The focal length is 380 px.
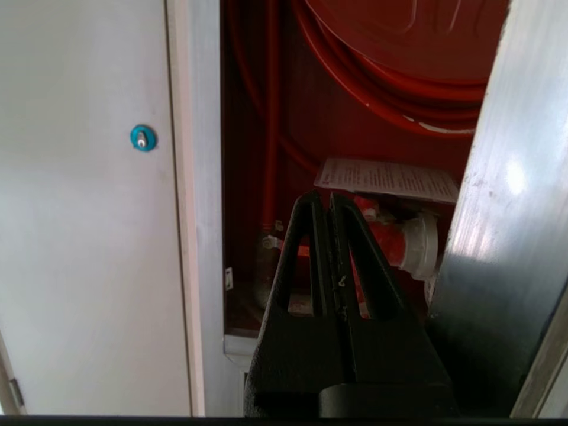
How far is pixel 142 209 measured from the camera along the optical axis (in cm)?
80.3

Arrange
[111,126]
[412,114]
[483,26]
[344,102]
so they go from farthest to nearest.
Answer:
[111,126] → [344,102] → [412,114] → [483,26]

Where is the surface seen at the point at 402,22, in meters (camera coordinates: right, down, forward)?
(0.130, -0.210, 0.420)

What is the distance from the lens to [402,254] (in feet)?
1.92

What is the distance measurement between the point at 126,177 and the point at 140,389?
607mm

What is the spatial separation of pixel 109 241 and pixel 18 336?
0.44m

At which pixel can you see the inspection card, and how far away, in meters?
(386, 178), 0.531 meters

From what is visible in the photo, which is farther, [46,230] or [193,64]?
[46,230]

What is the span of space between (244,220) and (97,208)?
362 mm

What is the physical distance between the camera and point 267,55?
52.7 cm

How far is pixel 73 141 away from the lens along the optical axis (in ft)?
2.49

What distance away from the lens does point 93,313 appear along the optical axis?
0.94 metres

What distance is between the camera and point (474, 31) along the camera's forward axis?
0.41 meters

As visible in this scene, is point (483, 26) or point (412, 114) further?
point (412, 114)

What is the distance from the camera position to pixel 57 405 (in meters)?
1.11

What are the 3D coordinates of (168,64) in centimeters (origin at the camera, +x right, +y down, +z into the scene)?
(-19.8, -25.6, 67.0)

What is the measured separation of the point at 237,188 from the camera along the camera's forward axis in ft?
2.07

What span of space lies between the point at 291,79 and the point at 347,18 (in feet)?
0.58
